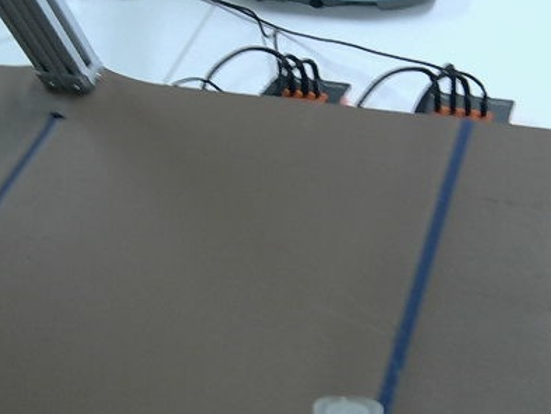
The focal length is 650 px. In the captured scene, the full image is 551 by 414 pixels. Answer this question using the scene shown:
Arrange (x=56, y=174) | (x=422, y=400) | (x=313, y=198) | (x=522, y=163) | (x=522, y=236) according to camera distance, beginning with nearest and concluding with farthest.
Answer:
(x=422, y=400) < (x=522, y=236) < (x=522, y=163) < (x=313, y=198) < (x=56, y=174)

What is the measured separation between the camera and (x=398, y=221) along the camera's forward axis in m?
0.54

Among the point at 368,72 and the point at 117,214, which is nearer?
the point at 117,214

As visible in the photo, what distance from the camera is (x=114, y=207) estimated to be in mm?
659

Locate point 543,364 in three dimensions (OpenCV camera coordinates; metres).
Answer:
(0.173, 0.102, 0.418)

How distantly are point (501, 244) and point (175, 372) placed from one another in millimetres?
271

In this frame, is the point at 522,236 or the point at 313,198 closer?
the point at 522,236

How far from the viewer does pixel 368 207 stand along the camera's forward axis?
56.1 cm

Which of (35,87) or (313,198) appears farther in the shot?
(35,87)

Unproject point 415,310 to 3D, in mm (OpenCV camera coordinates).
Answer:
(103, 76, 476)

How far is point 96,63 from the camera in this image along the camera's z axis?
70.5cm

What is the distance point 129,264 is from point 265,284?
141 mm

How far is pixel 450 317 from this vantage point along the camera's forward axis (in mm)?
465

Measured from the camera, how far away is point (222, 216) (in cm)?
60.5

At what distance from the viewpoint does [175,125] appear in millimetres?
711

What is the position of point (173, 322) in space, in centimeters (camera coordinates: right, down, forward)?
(-8.5, 9.6, 54.4)

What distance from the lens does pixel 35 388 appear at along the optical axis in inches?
21.26

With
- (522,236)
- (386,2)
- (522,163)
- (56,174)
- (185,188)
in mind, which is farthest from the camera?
(386,2)

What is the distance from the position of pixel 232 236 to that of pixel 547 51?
17.65 inches

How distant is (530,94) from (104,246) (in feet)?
1.60

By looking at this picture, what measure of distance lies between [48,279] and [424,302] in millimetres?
356

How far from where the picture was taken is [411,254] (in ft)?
1.69

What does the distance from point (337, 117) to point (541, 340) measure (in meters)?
0.30
